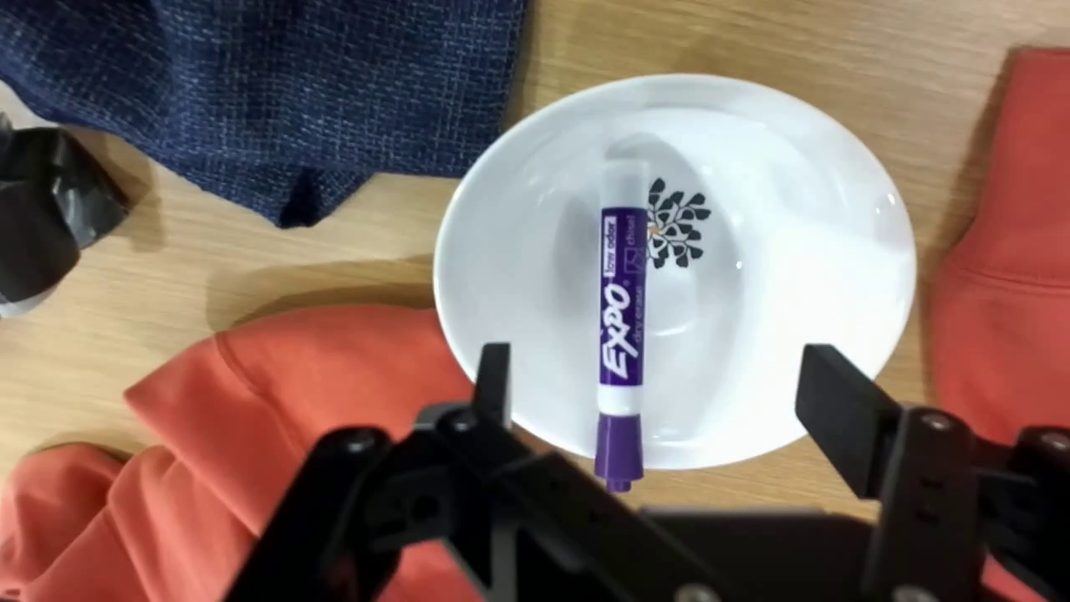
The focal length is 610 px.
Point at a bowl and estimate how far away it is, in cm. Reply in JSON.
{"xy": [782, 268], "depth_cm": 22.3}
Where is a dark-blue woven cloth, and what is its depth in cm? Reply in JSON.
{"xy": [284, 97], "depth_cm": 21.2}
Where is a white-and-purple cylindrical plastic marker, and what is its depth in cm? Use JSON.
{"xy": [625, 174], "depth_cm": 22.4}
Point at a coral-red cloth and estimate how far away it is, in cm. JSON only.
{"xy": [131, 532], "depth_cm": 30.9}
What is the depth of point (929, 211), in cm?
23.2
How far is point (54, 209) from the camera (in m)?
0.254
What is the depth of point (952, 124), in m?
0.215
